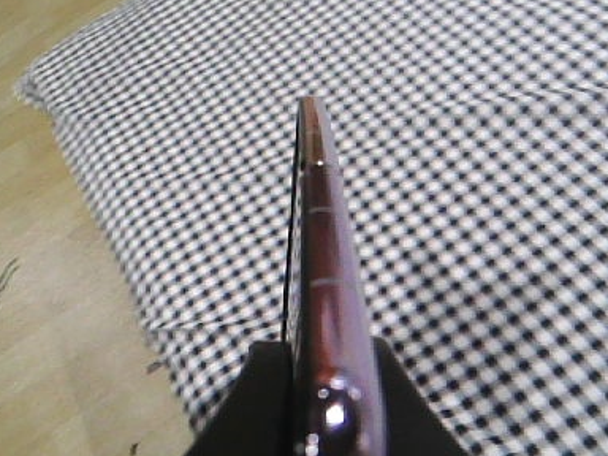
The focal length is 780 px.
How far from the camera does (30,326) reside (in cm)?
166.4

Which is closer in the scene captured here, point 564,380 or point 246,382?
point 246,382

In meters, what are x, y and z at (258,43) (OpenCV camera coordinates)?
(-0.062, -0.260, 1.094)

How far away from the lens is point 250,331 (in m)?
0.82

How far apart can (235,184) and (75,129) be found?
34.1cm

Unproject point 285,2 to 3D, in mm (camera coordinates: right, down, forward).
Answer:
(-25, -329, 1130)

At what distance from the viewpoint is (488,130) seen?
0.85 metres

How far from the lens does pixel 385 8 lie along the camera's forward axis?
1044mm

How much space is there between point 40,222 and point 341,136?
1133mm

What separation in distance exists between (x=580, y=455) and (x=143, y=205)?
0.58m

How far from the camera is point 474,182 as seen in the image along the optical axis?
81.6 centimetres

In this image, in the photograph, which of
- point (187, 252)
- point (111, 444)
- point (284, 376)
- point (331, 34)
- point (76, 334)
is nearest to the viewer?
point (284, 376)

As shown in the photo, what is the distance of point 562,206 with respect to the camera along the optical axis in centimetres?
75.6

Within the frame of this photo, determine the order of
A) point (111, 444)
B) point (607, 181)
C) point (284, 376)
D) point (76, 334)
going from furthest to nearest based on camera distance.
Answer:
point (76, 334), point (111, 444), point (607, 181), point (284, 376)

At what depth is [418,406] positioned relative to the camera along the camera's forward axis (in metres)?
0.11

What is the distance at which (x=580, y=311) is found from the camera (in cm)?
69.3

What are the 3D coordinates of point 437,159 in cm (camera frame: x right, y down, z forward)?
(14.8, -7.6, 85.3)

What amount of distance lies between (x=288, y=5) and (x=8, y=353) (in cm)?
97.5

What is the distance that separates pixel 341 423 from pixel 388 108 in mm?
837

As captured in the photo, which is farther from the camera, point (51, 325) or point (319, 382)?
point (51, 325)

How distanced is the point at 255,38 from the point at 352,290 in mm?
1029

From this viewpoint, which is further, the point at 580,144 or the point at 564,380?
the point at 580,144

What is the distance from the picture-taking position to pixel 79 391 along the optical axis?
1.52 meters
